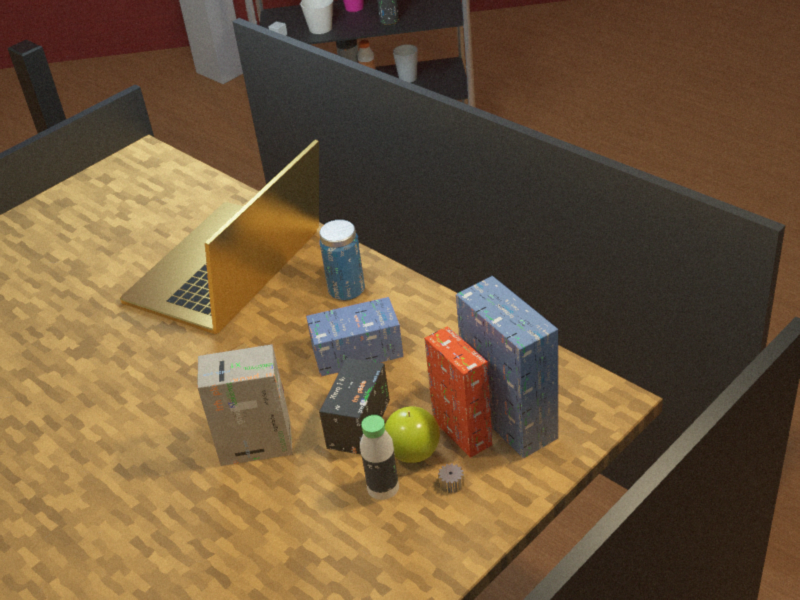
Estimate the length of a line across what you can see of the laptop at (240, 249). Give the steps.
Actual span ≈ 36.0 cm
Edges: (166, 317), (318, 179)
Span in the image = √((318 − 166)² + (317 − 179)²) = 205 px
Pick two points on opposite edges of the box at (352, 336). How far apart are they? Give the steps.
Actual span ≈ 13.9 cm
Edges: (312, 346), (399, 326)
Span in the image = √((399 − 312)² + (346 − 326)²) = 89 px
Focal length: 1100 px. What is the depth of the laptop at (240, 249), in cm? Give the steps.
Depth = focal length × actual span / span in the image = 1100 × 36.0 / 205 = 193.2 cm
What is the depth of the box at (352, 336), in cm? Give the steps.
Depth = focal length × actual span / span in the image = 1100 × 13.9 / 89 = 171.8 cm
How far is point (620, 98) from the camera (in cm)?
353.3
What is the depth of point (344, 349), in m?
1.70
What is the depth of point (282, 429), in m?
1.57
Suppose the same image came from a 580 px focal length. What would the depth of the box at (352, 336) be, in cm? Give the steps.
Depth = focal length × actual span / span in the image = 580 × 13.9 / 89 = 90.6 cm
